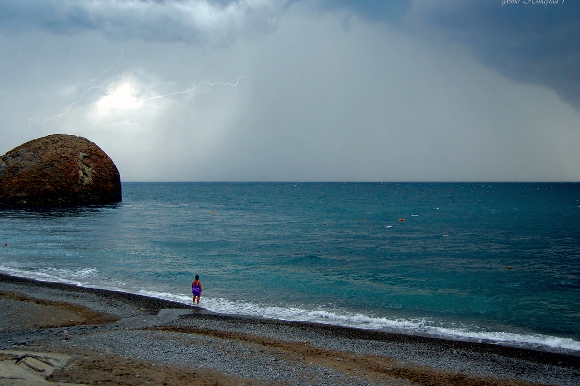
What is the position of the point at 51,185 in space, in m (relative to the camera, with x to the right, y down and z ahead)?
(-37.50, -1.13, 57.98)

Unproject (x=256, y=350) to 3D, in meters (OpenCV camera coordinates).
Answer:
(-1.09, 5.14, 12.10)

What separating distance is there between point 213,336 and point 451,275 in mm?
16598

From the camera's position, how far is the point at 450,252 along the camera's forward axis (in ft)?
101

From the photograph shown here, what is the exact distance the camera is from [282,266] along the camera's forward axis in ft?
84.0

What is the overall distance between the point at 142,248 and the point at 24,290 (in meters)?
12.5

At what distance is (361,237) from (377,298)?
1905 centimetres

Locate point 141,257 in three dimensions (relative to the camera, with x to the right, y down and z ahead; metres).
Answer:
(-11.10, 4.85, 27.65)

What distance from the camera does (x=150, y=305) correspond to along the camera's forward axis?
17088 millimetres

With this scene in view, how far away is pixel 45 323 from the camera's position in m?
14.0

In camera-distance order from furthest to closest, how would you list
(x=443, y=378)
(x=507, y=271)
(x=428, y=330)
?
(x=507, y=271)
(x=428, y=330)
(x=443, y=378)

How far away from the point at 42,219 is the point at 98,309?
37253 mm

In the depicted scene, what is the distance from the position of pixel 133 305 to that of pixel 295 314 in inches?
294

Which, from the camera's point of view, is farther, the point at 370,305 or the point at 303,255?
the point at 303,255

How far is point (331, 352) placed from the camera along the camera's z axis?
12.4 metres

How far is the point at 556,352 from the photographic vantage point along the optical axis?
13341 millimetres

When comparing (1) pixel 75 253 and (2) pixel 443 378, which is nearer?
(2) pixel 443 378

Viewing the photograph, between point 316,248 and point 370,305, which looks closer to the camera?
point 370,305

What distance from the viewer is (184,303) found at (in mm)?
17780

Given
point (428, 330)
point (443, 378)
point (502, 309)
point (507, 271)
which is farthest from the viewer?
point (507, 271)

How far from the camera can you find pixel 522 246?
33.1 metres

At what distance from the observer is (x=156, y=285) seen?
2095cm

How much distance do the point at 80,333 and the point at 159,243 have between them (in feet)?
68.1
